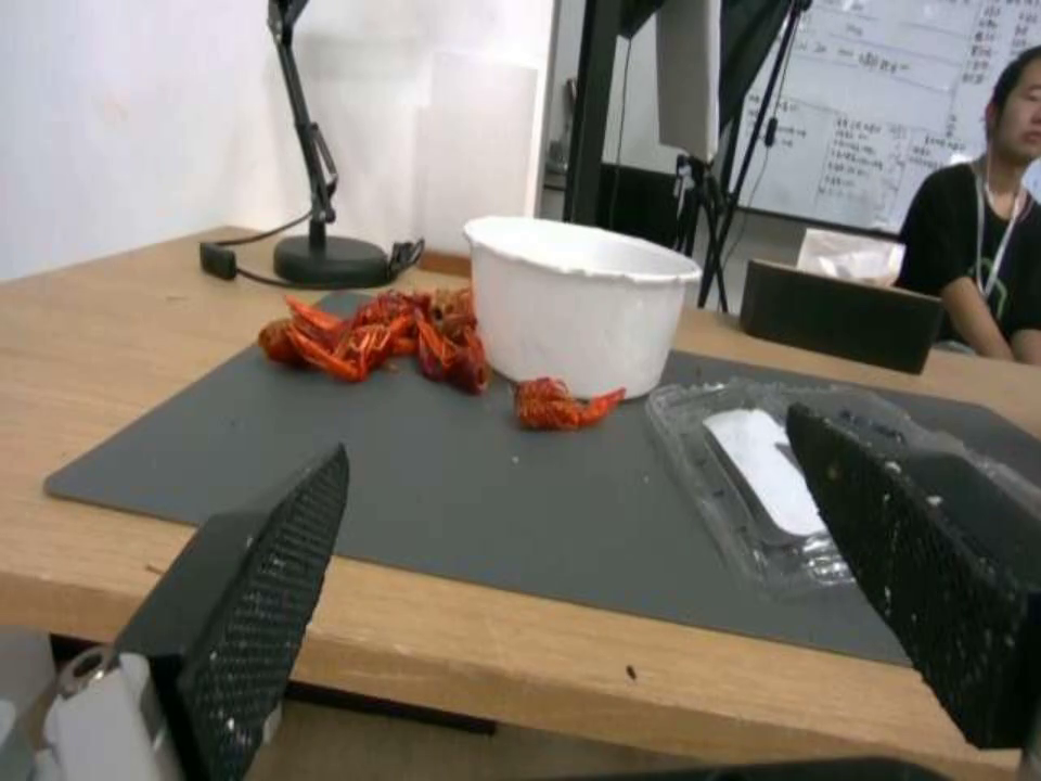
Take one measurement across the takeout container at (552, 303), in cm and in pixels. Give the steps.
Physical size ≈ 18.1 cm
Endpoints: (472, 283), (673, 334)
Size in pixels = √((673 - 472)² + (334 - 283)²) = 207 px
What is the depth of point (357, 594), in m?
0.246
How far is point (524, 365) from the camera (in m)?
0.455
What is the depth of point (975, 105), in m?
2.301
